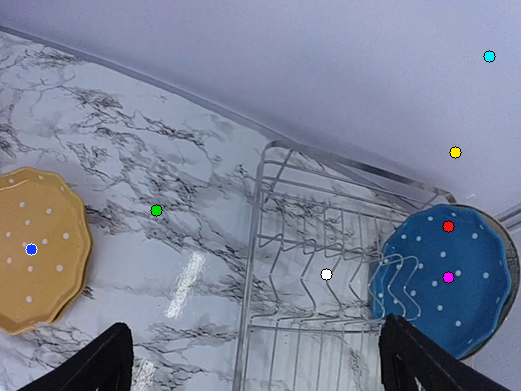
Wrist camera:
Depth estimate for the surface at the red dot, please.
About 32.0 cm.

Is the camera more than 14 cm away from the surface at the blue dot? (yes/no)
Yes.

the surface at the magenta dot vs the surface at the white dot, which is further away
The surface at the white dot.

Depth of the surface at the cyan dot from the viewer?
About 24.2 cm.

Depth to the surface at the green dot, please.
About 35.0 cm.

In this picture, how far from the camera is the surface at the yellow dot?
About 37.5 cm.

